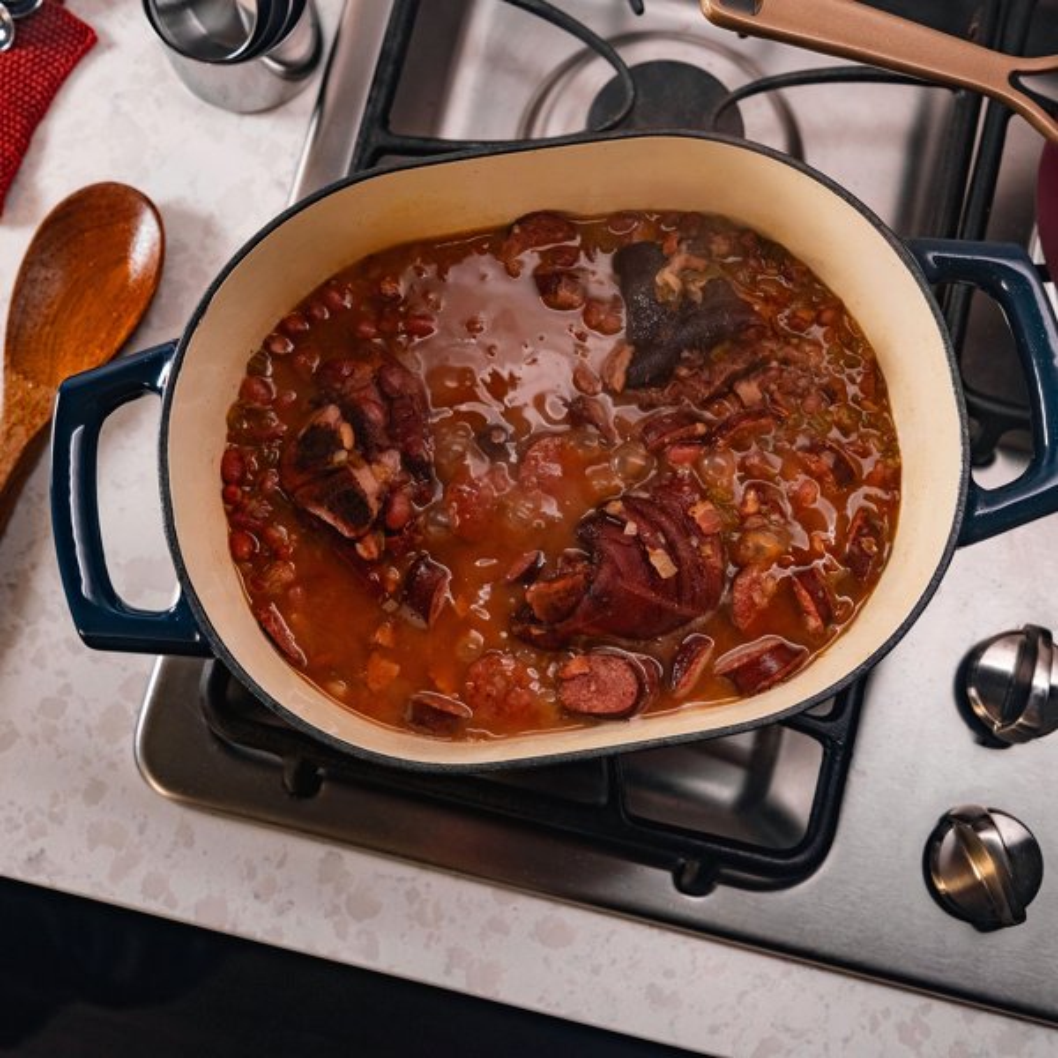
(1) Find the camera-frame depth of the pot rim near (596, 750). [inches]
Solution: The pot rim near (596, 750) has a depth from the camera of 26.2 in.
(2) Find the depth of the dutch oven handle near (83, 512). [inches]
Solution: The dutch oven handle near (83, 512) has a depth from the camera of 26.3 in.
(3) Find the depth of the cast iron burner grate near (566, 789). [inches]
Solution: The cast iron burner grate near (566, 789) has a depth from the camera of 30.6 in.
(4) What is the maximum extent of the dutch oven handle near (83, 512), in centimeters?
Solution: The maximum extent of the dutch oven handle near (83, 512) is roughly 10.7 cm.
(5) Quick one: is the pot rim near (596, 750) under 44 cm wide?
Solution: Yes
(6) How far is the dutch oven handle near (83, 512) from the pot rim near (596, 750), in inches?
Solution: The segment joining the dutch oven handle near (83, 512) and the pot rim near (596, 750) has a length of 8.5 in.
